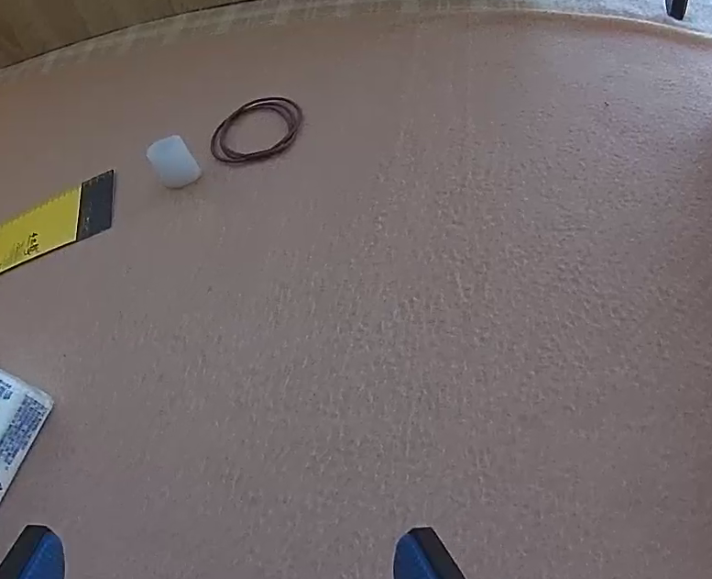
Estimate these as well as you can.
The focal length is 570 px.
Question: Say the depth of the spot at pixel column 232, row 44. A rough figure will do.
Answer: The camera is separated from the spot at pixel column 232, row 44 by 39 cm.

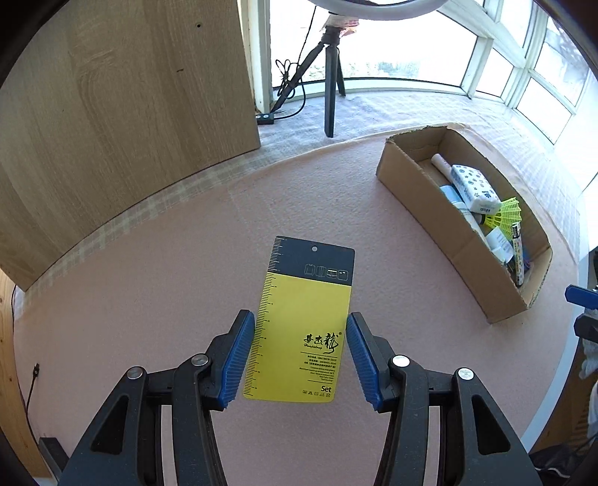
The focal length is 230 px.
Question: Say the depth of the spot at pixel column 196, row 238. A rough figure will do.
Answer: The camera is separated from the spot at pixel column 196, row 238 by 24 cm.

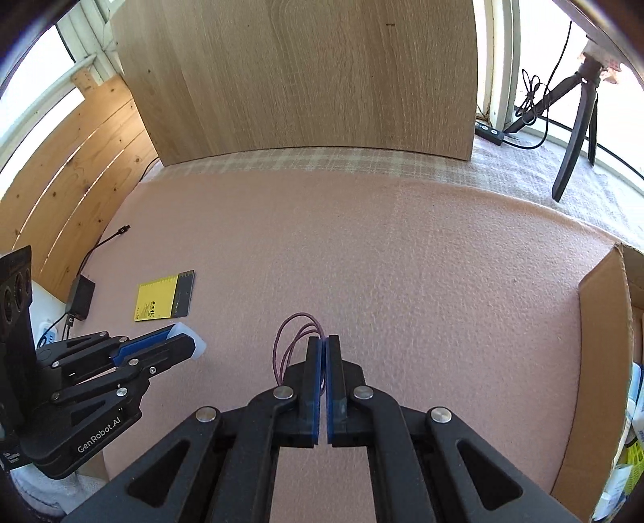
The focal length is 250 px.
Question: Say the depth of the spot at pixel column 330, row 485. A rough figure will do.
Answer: The camera is separated from the spot at pixel column 330, row 485 by 12 cm.

